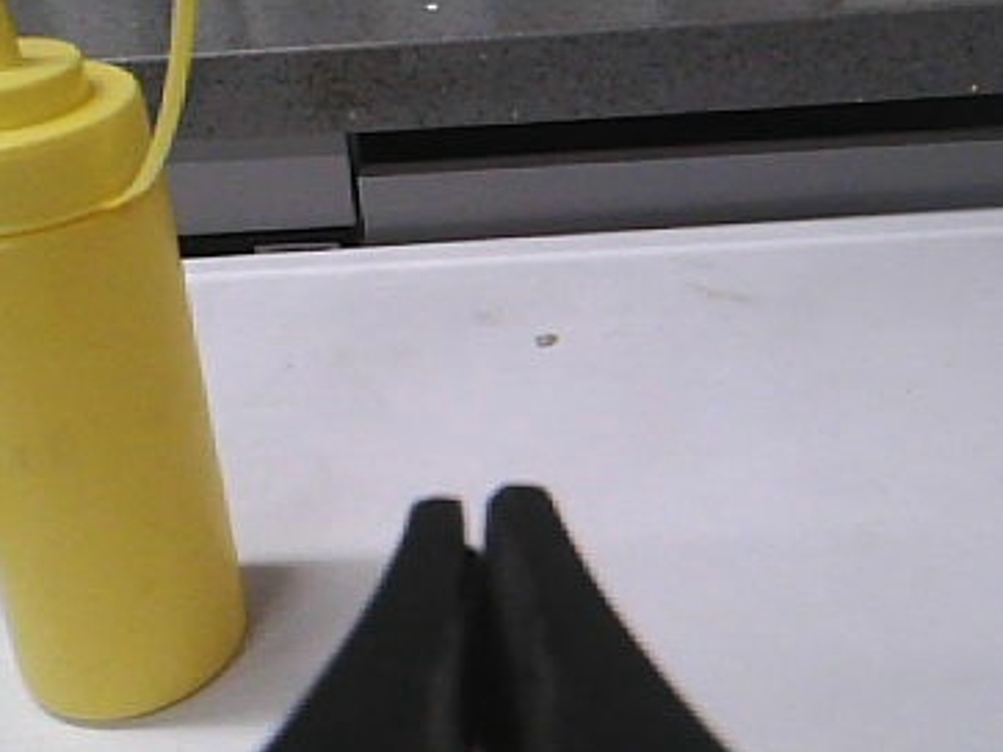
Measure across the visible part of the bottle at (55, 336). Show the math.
Physical size ≈ 17.8 cm
Edge pixels: (53, 41), (59, 715)
Size in the image = √((59 − 53)² + (715 − 41)²) = 674 px
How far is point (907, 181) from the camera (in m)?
0.598
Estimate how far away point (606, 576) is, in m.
0.400
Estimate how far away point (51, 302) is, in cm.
30.6
